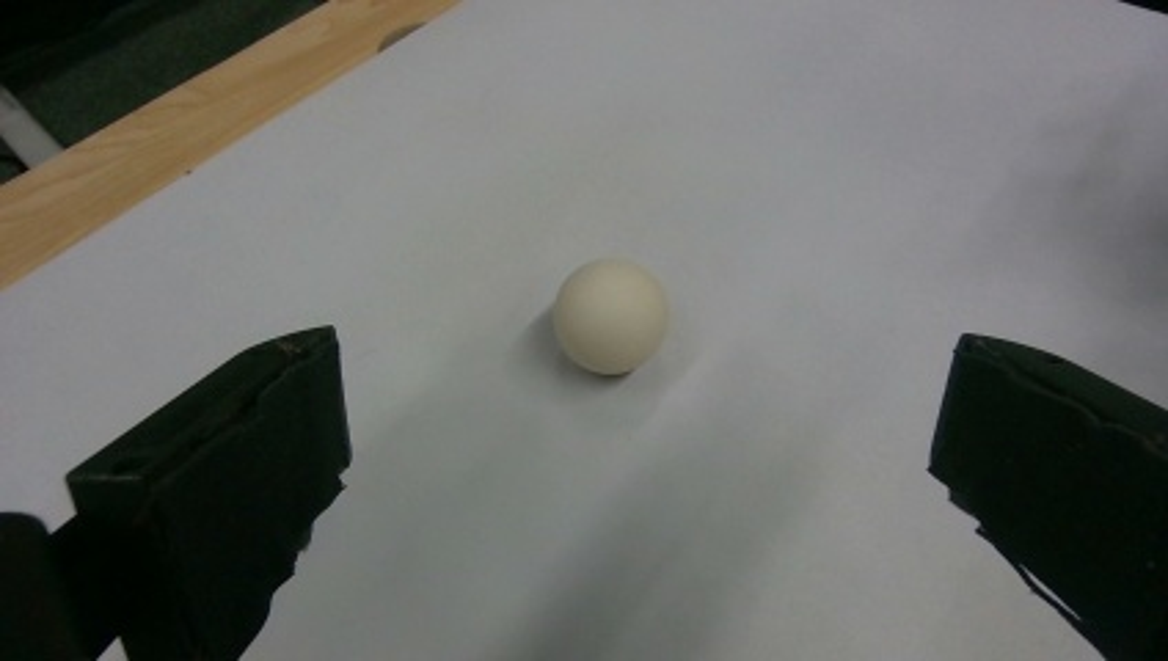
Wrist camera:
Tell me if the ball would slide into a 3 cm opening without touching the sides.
No
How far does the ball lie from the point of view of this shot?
19.4 cm
